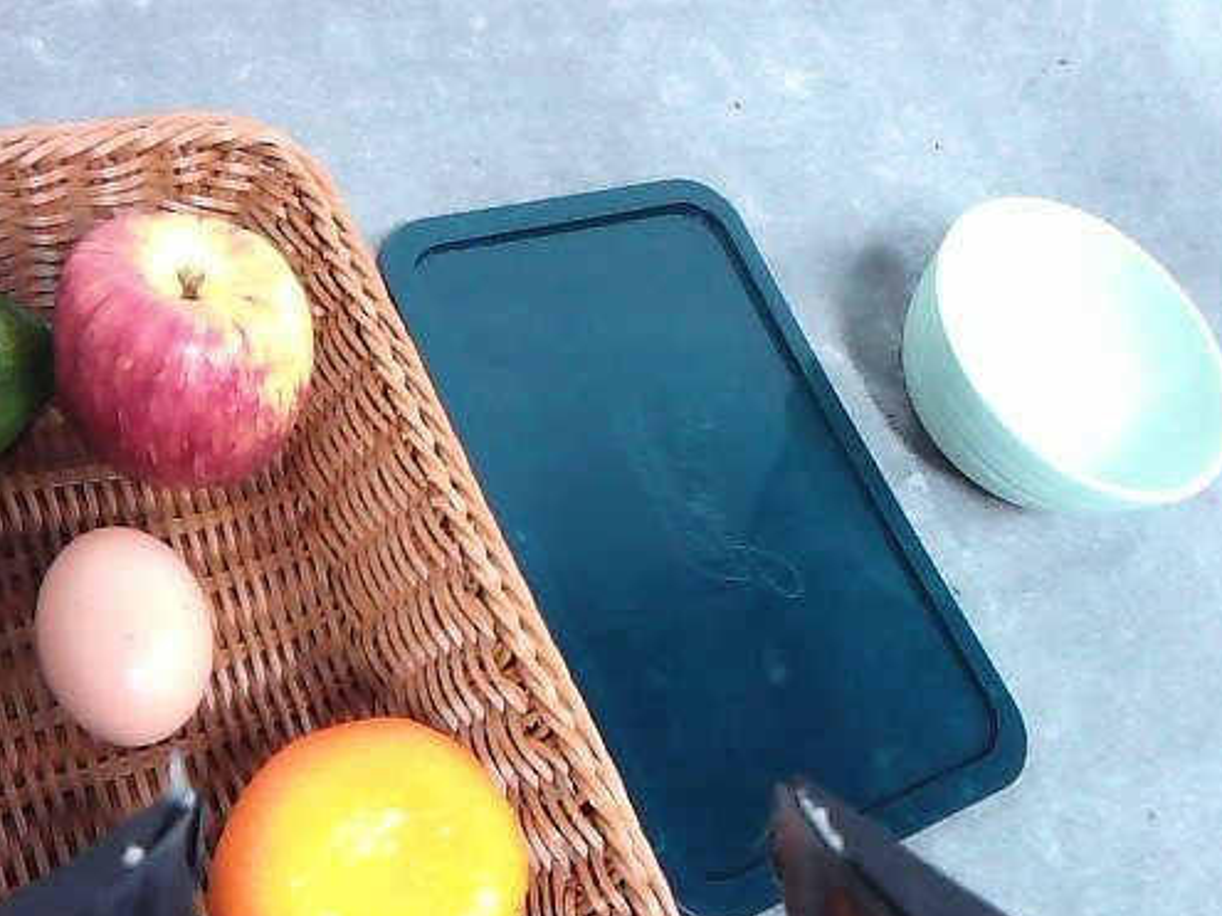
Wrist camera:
**Question:** Starting from the centre of the picture, which direction leads away from the red-yellow apple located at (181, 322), left or right?
**Answer:** right

**Question:** In a left-to-right scan of the image, is the tan egg located at (119, 606) met before or after the midpoint?
**Answer:** before

